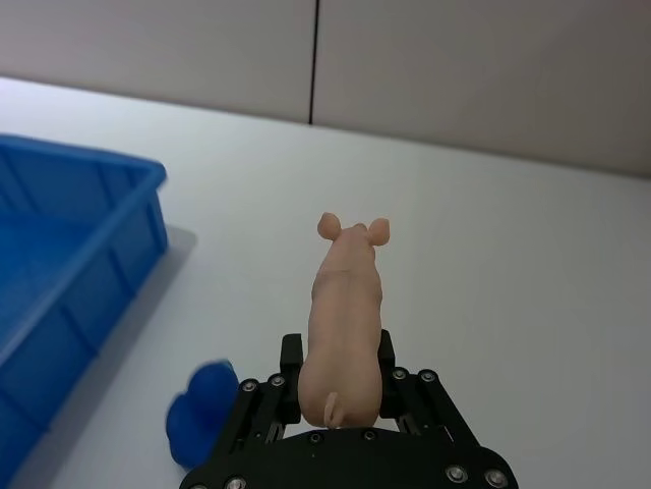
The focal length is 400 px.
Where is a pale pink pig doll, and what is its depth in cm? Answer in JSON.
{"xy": [340, 381], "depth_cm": 13.7}
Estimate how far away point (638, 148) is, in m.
0.450
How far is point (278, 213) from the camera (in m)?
0.369
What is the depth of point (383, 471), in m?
0.099
